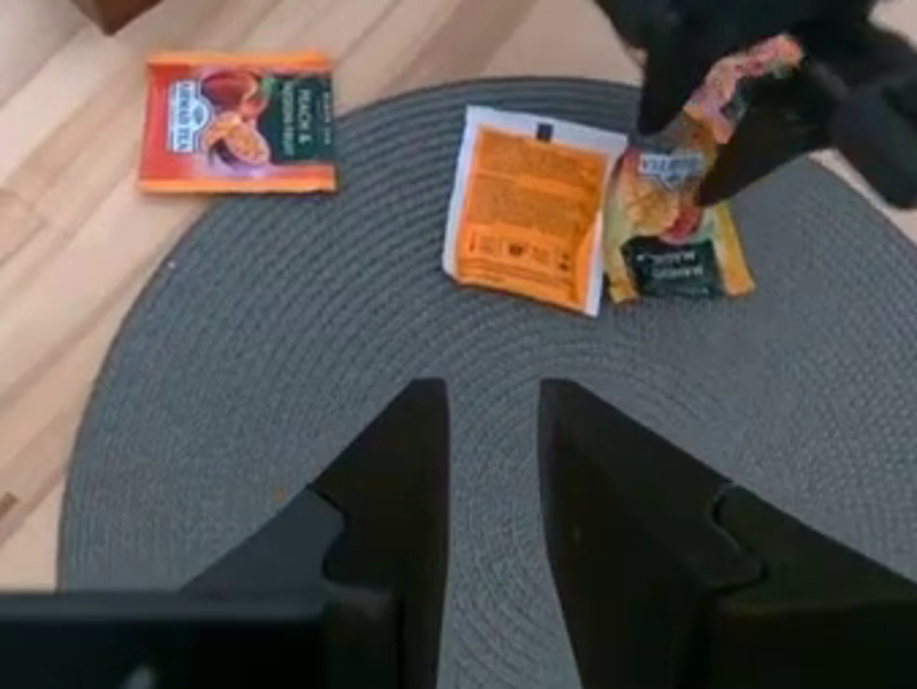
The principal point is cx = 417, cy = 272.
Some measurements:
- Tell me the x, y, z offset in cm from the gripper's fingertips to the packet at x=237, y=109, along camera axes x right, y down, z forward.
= (-8.3, -8.4, 24.7)
